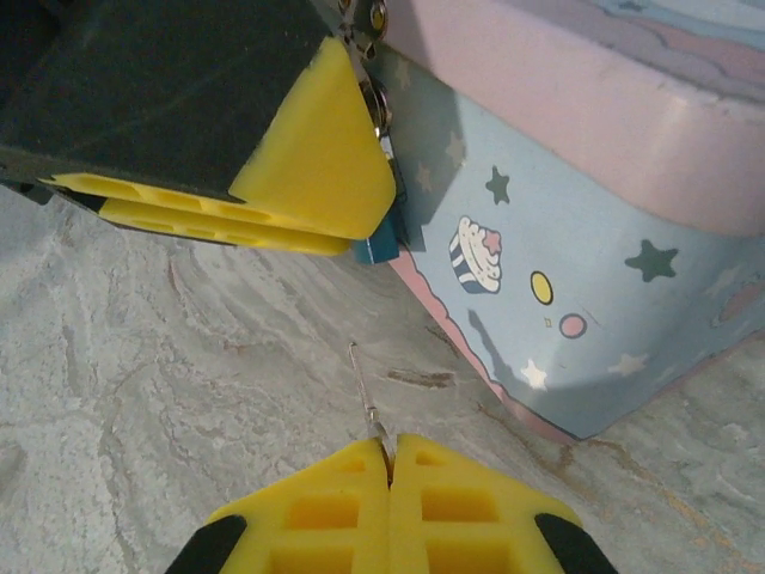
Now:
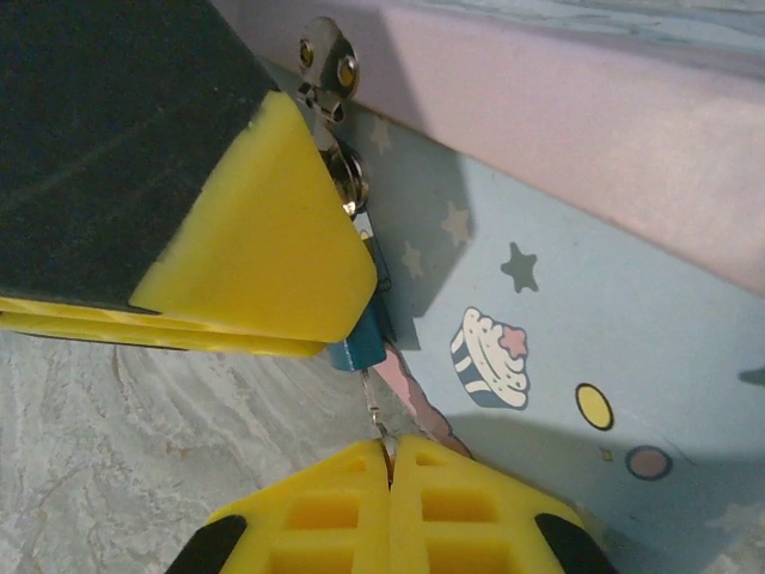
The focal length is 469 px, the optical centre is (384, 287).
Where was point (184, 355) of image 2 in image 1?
[234, 266]
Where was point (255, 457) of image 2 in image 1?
[305, 351]
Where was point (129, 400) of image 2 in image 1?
[186, 306]
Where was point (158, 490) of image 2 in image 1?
[219, 380]
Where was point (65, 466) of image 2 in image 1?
[133, 362]
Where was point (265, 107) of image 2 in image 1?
moved
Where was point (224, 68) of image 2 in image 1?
moved
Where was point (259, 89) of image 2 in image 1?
moved
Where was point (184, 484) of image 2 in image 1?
[242, 375]
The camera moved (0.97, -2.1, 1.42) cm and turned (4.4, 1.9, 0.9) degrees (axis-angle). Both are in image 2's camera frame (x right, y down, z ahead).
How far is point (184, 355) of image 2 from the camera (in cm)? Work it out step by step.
Match in image 1: (234, 266)
Lens distortion: small
With the camera's turn undone = (234, 266) rotated by (-4.4, -1.9, -0.9) degrees = (217, 305)
Parallax in y = 305 - 355 = -50 px
Pixels from centre = 305 - 287 = 18 px
Depth = (focal length * move down - pixels from centre * move ahead) / parallax = (469 * (-2.1) - 18 * 1.42) / (-50) = (-984.9 - 25.56) / (-50) = -1010.46 / (-50) = 20.2 cm
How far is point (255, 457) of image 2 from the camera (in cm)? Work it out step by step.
Match in image 1: (305, 351)
Lens distortion: small
With the camera's turn undone = (305, 351) rotated by (-4.4, -1.9, -0.9) degrees = (289, 390)
Parallax in y = 390 - 457 = -67 px
Pixels from centre = 390 - 287 = 103 px
Depth = (focal length * move down - pixels from centre * move ahead) / parallax = (469 * (-2.1) - 103 * 1.42) / (-67) = (-984.9 - 146.26) / (-67) = -1131.16 / (-67) = 16.9 cm
